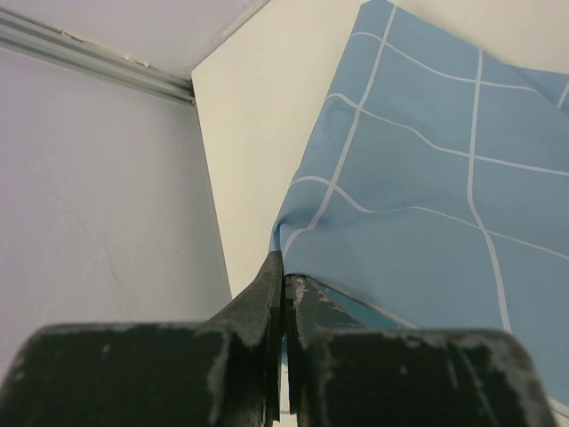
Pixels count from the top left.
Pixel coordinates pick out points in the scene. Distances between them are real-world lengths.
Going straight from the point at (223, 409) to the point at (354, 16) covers 45.2 centimetres.
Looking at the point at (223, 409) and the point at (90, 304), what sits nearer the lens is the point at (223, 409).
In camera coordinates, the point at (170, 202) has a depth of 55.2 centimetres.
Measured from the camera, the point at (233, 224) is 52.0 centimetres away.
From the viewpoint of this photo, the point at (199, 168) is 61.5 centimetres away.
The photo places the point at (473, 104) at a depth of 29.3 centimetres.
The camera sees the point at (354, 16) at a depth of 40.2 centimetres.
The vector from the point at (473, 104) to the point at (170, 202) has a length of 44.0 centimetres.
